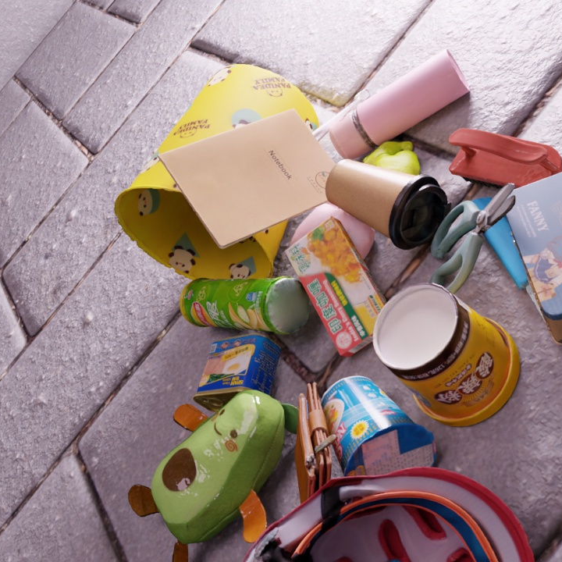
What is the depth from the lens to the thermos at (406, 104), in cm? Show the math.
Edge pixels: (333, 146), (459, 68)
Actual size across the line of sight ≈ 20.7 cm
Size in the image = √((459 - 333)² + (146 - 68)²) = 148 px
Focal length ≈ 720 px
Depth = focal length · actual size / size in the image = 720 · 20.7 / 148 = 100.7 cm
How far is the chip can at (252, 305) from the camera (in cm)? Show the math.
Edge pixels: (179, 305), (310, 306)
Actual size across the line of sight ≈ 17.3 cm
Size in the image = √((310 - 179)² + (306 - 305)²) = 131 px
Depth = focal length · actual size / size in the image = 720 · 17.3 / 131 = 95.1 cm
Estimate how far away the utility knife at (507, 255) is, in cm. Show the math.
Edge pixels: (474, 199), (534, 302)
Actual size across the line of sight ≈ 12.8 cm
Size in the image = √((534 - 474)² + (302 - 199)²) = 119 px
Depth = focal length · actual size / size in the image = 720 · 12.8 / 119 = 77.4 cm
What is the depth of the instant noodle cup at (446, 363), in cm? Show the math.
Edge pixels: (390, 299), (501, 408)
Actual size across the line of sight ≈ 15.4 cm
Size in the image = √((501 - 390)² + (408 - 299)²) = 156 px
Depth = focal length · actual size / size in the image = 720 · 15.4 / 156 = 71.1 cm
